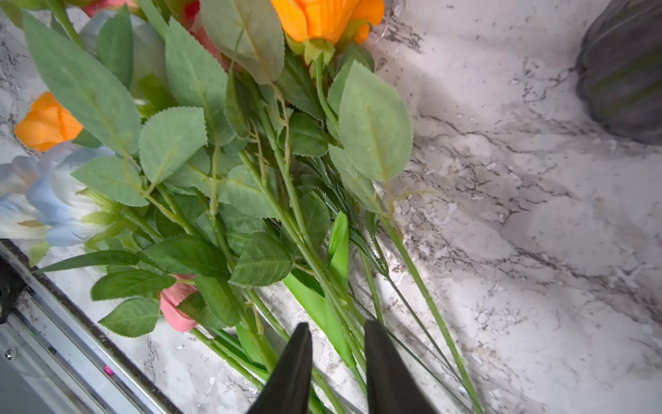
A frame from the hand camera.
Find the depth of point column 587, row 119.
Estimated at 6.6 in.
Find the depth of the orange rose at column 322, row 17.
Estimated at 4.9 in.
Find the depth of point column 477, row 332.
Estimated at 7.2 in.
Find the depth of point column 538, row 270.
Estimated at 6.9 in.
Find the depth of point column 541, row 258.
Estimated at 6.8 in.
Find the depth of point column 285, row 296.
Estimated at 8.1 in.
